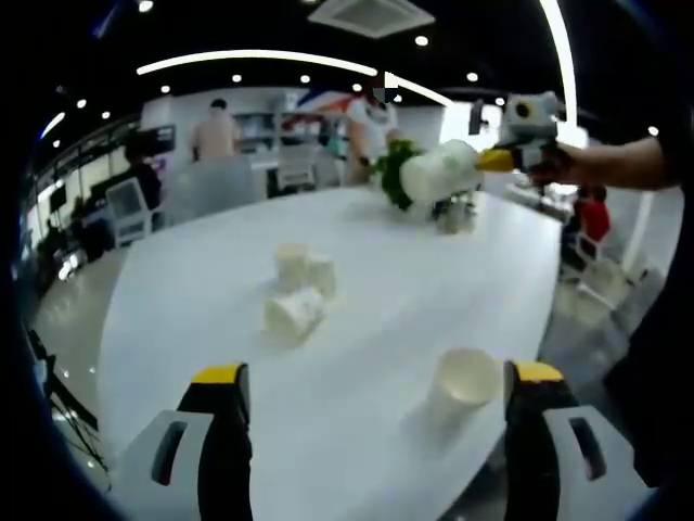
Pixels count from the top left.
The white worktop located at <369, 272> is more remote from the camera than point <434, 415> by 30 cm.
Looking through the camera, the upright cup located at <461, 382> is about 20 cm away.
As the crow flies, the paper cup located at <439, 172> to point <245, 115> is 527 cm.
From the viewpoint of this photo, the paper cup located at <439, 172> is 22 cm away.
